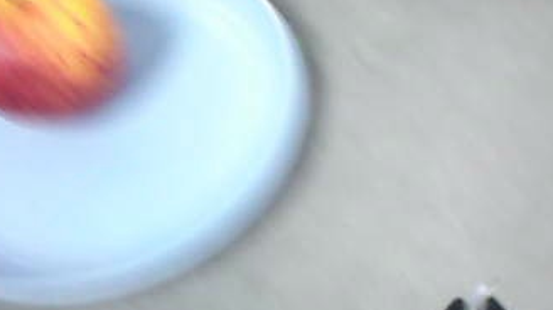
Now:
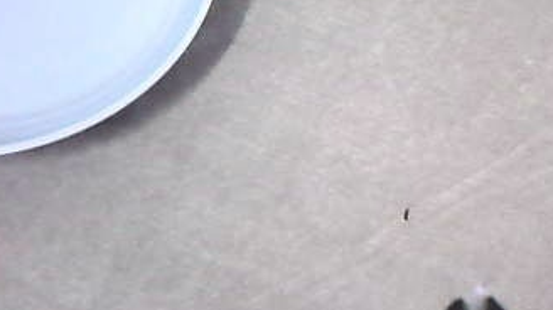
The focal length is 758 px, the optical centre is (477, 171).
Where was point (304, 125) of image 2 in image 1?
[369, 251]
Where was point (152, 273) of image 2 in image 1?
out of view
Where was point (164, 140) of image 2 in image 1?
[242, 268]
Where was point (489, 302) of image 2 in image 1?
on the gripper
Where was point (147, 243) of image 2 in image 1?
out of view
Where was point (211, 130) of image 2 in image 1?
[285, 258]
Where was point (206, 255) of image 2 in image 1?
out of view
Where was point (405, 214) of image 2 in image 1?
out of view
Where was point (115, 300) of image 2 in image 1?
out of view
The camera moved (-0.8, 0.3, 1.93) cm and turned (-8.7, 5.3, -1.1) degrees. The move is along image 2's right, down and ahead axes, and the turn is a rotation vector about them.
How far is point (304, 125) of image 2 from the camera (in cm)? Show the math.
Same point in image 1: (369, 251)
Lens distortion: small
Corrected for the turn = (369, 251) rotated by (8.7, -5.3, 1.1) degrees = (296, 133)
Parallax in x = 296 - 304 = -8 px, too small to triangulate
Depth ≈ 35.8 cm
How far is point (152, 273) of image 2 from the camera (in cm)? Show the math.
Same point in image 1: out of view, so can't triangulate
Depth ≈ 32.7 cm
